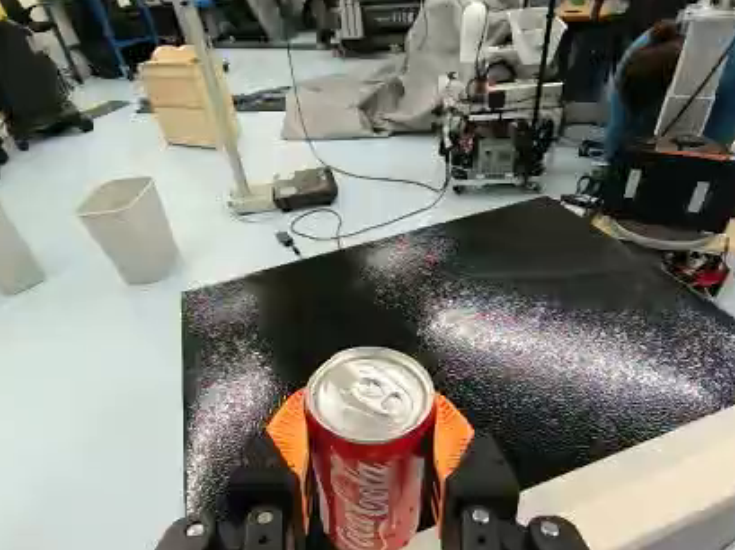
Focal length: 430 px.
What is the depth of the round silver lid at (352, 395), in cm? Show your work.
Actual size ≈ 5.6 cm
Endpoints: (308, 395), (433, 395)
Size in pixels = 433 - 308 = 125 px
Distance = focal length · actual size / size in pixels = 430 · 5.6 / 125 = 19.3 cm
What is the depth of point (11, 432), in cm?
138.7
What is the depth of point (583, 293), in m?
0.409
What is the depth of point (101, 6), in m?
4.985
